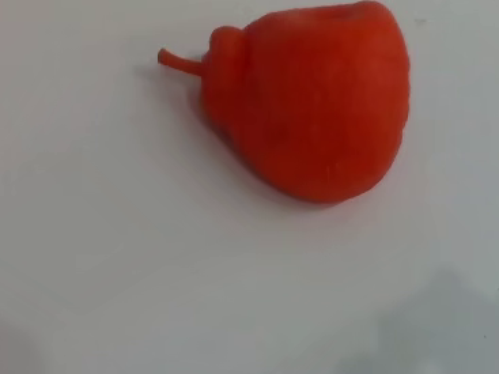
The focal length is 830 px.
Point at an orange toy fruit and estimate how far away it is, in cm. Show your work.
Pixel: (305, 87)
Opposite edges: (271, 13), (322, 202)
Size in pixels = √((322 - 271)² + (202 - 13)²) = 196 px
Real size ≈ 7.6 cm
Depth = focal length × real size / size in pixels = 830 × 7.6 / 196 = 32.2 cm
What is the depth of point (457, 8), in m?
0.442
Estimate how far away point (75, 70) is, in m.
0.335
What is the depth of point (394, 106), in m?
0.317
